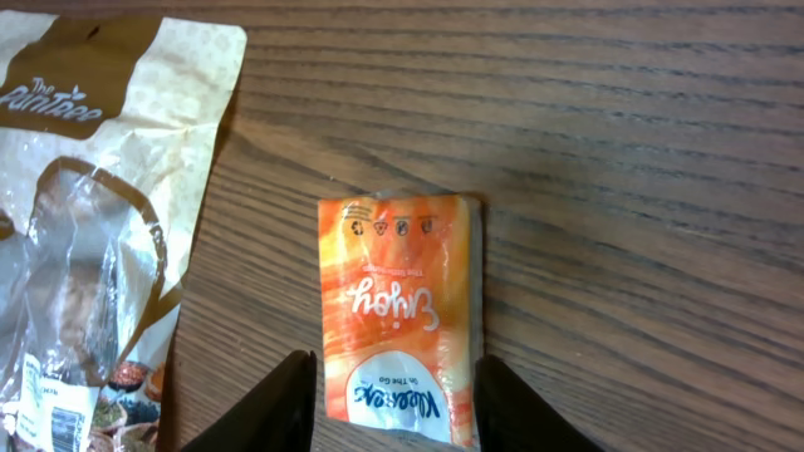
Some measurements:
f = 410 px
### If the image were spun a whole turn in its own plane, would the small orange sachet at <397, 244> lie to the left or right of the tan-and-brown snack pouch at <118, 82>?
right

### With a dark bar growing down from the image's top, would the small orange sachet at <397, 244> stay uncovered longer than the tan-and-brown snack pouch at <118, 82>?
yes

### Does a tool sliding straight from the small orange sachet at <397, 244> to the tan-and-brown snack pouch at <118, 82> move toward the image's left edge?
yes

